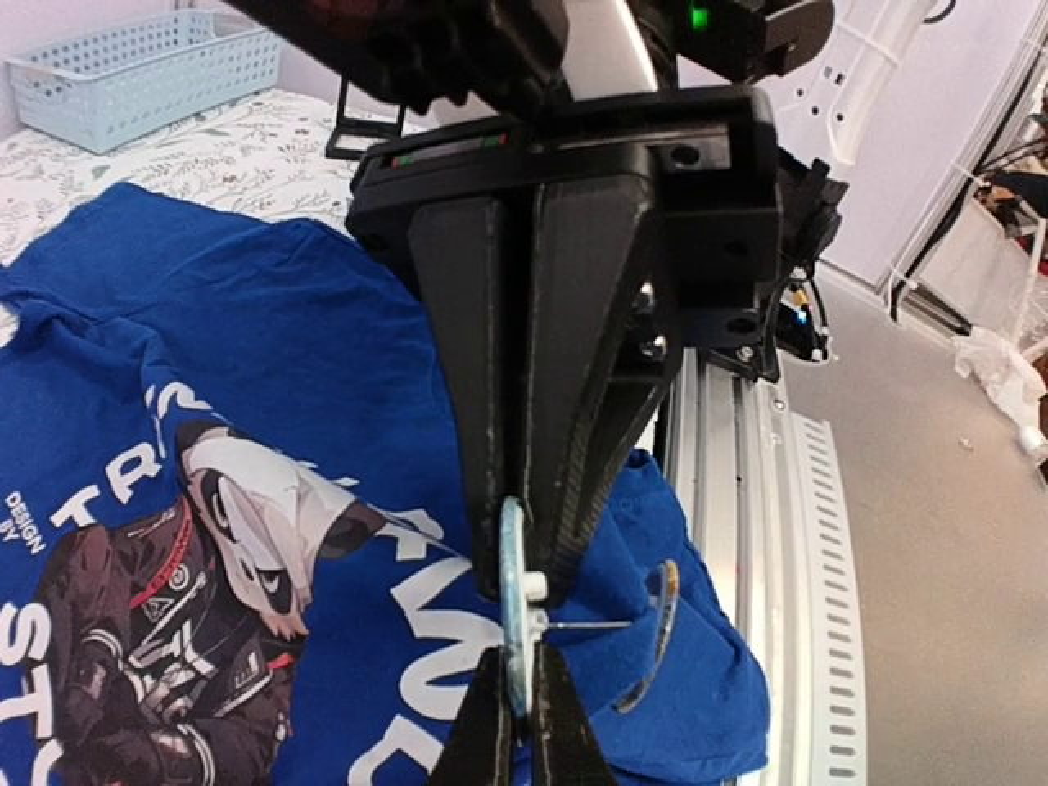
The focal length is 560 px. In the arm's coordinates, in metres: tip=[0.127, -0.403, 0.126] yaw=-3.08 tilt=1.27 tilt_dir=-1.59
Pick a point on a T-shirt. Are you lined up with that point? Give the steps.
T-shirt: at (241, 605)
Spot straight below the gripper: (520, 668)
Offset right in the image ≈ -0.074 m
Offset up in the image ≈ 0.035 m
Image right, in the arm's axes = (cos(yaw), sin(yaw)) = (cos(-3.08), sin(-3.08)) = (-0.998, -0.062)
Image up, in the arm's axes = (-sin(yaw), cos(yaw)) = (0.062, -0.998)
Move = offset right × image right + offset up × image up = -0.074 × (-0.998, -0.062) + 0.035 × (0.062, -0.998) = (0.076, -0.030) m
New position = tip + move = (0.127, -0.403) + (0.076, -0.030) = (0.203, -0.433) m
Length of the move = √(0.076² + (-0.030)²) = 0.082 m
Lined up (within 0.02 m)? 0.082 ≥ 0.02, so no
